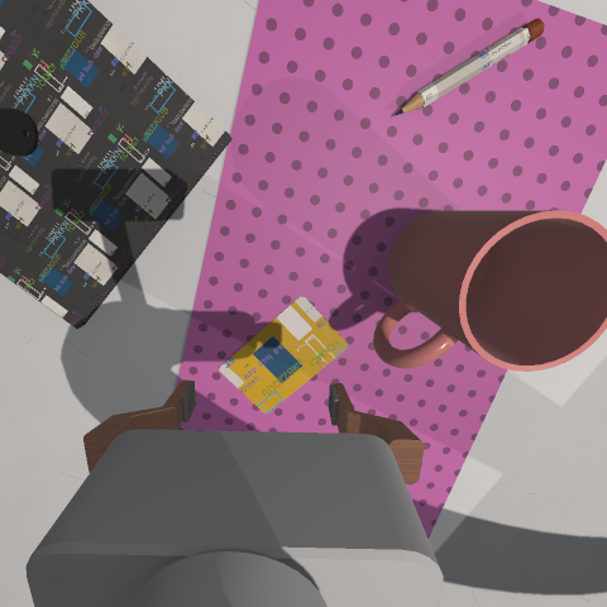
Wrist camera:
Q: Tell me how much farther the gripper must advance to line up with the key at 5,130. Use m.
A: approximately 0.08 m
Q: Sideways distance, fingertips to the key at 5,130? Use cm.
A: left: 16 cm
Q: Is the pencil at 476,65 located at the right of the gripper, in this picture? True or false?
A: true
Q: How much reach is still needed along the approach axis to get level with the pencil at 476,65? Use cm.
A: approximately 10 cm
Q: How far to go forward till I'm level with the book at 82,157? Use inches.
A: approximately 3 in
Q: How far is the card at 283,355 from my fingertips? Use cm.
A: approximately 10 cm
